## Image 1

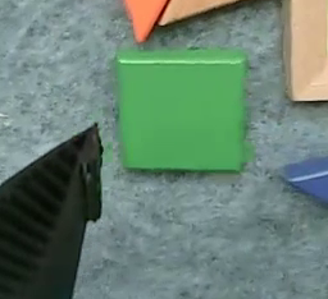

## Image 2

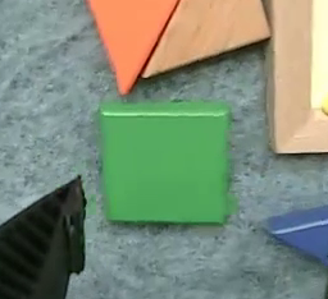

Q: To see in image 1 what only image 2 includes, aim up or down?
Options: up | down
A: up
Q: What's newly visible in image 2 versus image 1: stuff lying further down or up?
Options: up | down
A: up
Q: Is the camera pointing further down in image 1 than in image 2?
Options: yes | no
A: yes
